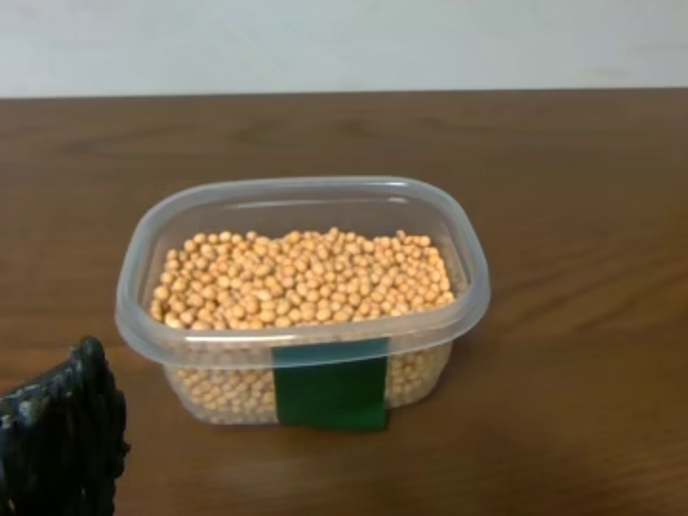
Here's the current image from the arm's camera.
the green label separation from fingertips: 18 cm
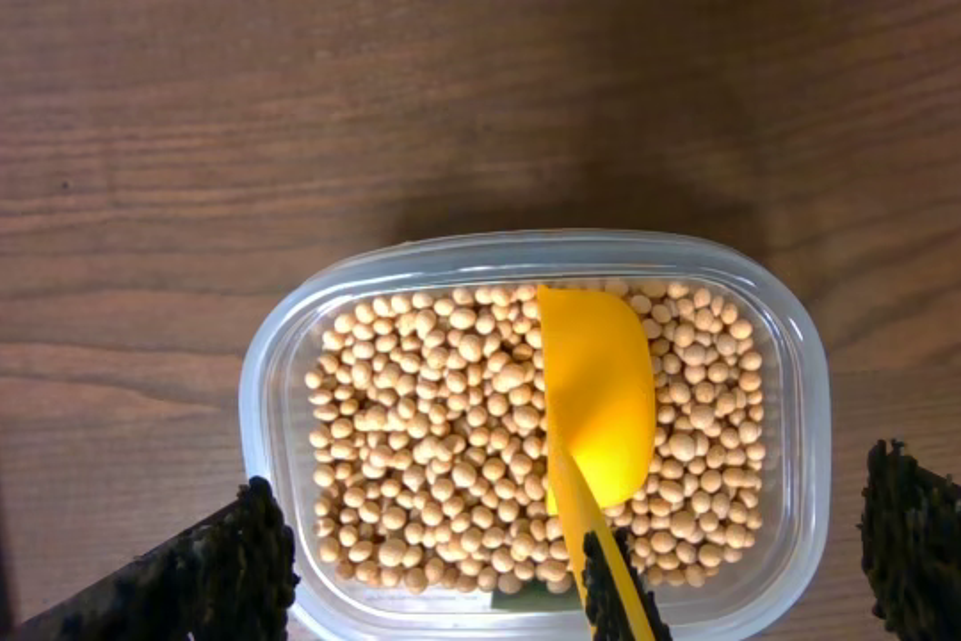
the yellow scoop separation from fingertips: 6 cm
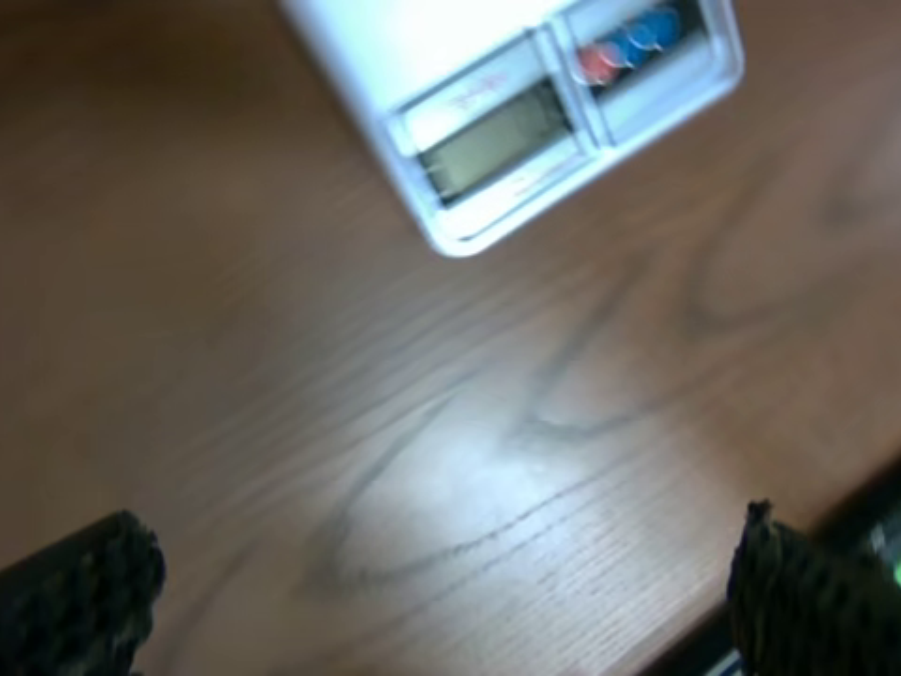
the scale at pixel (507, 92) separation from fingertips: 18 cm
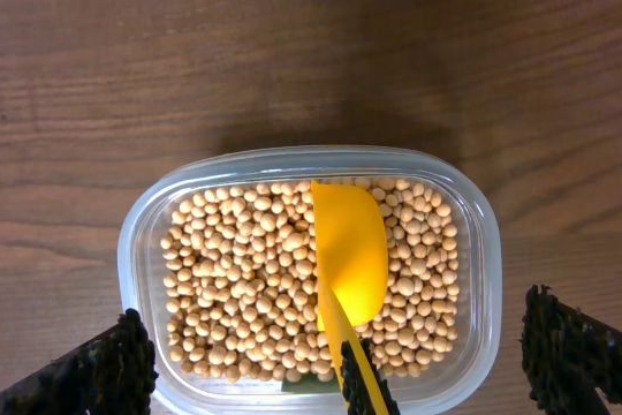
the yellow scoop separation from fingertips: 6 cm
